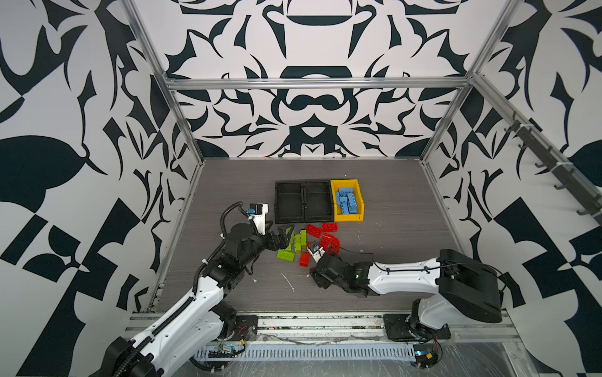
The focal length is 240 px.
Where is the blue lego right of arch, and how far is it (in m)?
(352, 208), 1.024 m
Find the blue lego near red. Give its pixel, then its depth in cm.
(351, 199), 101.6 cm
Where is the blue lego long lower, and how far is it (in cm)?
(342, 200), 102.9 cm
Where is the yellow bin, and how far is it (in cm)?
(339, 217), 97.8 cm
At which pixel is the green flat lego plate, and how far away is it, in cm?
(292, 247), 91.5 cm
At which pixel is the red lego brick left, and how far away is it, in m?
(311, 230), 0.962 m
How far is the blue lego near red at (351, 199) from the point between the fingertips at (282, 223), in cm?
36.2
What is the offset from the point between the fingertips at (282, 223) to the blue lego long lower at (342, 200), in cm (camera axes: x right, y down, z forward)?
23.9, -6.0, 23.9
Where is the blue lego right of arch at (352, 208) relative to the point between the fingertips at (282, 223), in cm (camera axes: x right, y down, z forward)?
28.3, -2.4, 23.5
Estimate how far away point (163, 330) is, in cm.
44.5
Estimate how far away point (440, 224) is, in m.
1.01
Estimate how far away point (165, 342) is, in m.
0.43
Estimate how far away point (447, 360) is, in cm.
70.6
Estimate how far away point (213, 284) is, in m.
0.55
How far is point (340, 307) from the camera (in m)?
0.80
